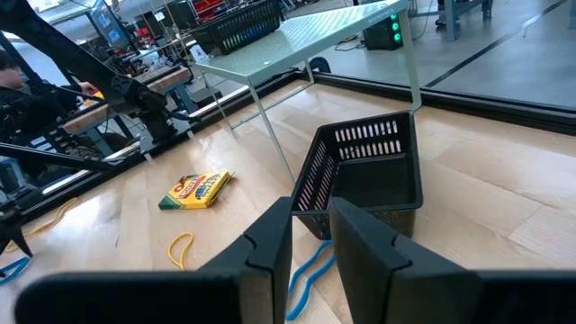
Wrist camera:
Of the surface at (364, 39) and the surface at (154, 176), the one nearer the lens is the surface at (154, 176).
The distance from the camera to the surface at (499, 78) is 204.0 cm.
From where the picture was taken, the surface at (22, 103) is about 172.2 cm away.
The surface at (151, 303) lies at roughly 3.5 cm from the camera.
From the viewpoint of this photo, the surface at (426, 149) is 34.7 cm away.
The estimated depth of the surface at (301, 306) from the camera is 23.5 cm.
